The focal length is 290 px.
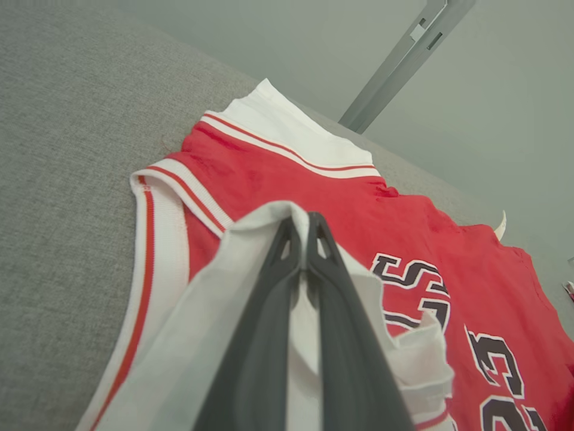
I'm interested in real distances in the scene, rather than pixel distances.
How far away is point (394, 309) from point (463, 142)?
26.89 inches

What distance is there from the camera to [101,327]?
114 mm

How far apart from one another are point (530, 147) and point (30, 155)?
37.65 inches

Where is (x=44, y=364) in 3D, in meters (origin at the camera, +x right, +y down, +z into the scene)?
(-0.085, 0.053, 0.100)

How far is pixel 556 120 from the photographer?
0.654m

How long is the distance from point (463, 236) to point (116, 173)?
313mm

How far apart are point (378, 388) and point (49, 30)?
0.949ft

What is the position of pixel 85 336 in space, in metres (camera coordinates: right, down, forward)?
(-0.077, 0.046, 0.110)

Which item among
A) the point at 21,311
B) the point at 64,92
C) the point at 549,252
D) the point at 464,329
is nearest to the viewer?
the point at 21,311

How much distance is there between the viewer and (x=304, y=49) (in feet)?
1.831

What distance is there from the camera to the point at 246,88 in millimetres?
288

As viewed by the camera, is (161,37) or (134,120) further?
(161,37)

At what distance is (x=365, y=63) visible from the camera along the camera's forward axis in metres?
0.577

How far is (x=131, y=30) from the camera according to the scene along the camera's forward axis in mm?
254

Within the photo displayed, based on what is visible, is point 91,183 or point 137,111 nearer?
point 91,183

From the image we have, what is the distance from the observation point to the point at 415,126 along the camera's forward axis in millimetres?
682

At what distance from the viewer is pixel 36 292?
0.361ft

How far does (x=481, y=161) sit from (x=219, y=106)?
76.8 cm

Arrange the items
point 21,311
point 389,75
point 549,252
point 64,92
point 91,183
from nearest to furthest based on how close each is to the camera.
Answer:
point 21,311, point 91,183, point 64,92, point 549,252, point 389,75

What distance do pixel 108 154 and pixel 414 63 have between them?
0.619 metres

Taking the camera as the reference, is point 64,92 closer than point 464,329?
Yes

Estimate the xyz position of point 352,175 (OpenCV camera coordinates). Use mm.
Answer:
(58, -36, 251)

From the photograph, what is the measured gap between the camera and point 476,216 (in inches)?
15.44
